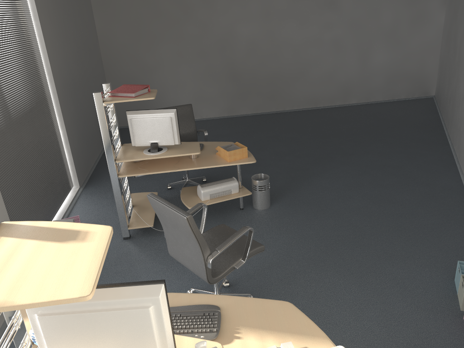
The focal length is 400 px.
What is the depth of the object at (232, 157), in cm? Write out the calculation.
Edges: (216, 154), (247, 153)
True size ≈ 33.3 cm
Size in pixels = √((247 − 216)² + (154 − 153)²) = 31 px
Depth = focal length × true size ÷ size in pixels = 400 × 33.3 ÷ 31 = 429.7 cm
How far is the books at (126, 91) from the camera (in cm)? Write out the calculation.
Edges: (109, 91), (150, 91)
True size ≈ 39.7 cm
Size in pixels = 150 − 109 = 41 px
Depth = focal length × true size ÷ size in pixels = 400 × 39.7 ÷ 41 = 387.3 cm
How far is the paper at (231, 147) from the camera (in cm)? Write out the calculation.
Edges: (221, 147), (240, 147)
True size ≈ 20.3 cm
Size in pixels = 240 − 221 = 19 px
Depth = focal length × true size ÷ size in pixels = 400 × 20.3 ÷ 19 = 427.4 cm
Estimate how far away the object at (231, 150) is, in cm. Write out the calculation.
Edges: (216, 148), (247, 150)
True size ≈ 33.4 cm
Size in pixels = √((247 − 216)² + (150 − 148)²) = 31 px
Depth = focal length × true size ÷ size in pixels = 400 × 33.4 ÷ 31 = 431.0 cm
